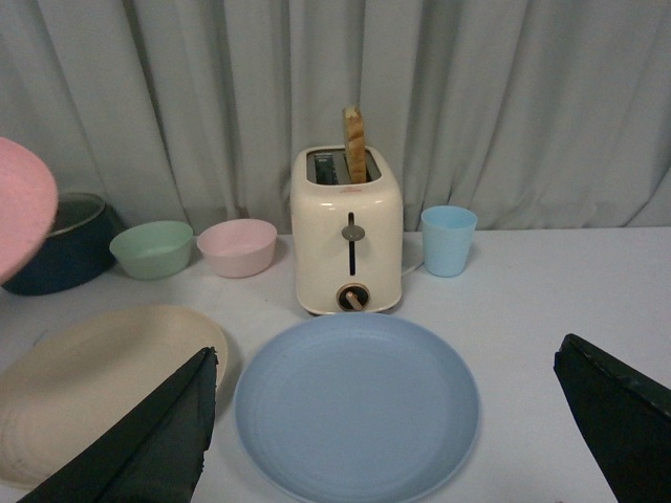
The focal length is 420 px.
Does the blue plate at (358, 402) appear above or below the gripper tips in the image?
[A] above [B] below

B

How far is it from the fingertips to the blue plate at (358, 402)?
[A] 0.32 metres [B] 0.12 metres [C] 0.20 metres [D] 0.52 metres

A

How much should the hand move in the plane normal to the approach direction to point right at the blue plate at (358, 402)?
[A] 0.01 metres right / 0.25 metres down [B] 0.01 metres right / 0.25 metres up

A

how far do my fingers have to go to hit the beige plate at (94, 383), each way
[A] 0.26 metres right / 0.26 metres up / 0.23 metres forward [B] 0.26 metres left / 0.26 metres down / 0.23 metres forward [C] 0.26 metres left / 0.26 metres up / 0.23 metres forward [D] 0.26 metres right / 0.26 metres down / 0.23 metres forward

B

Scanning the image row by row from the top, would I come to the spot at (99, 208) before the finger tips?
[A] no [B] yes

B

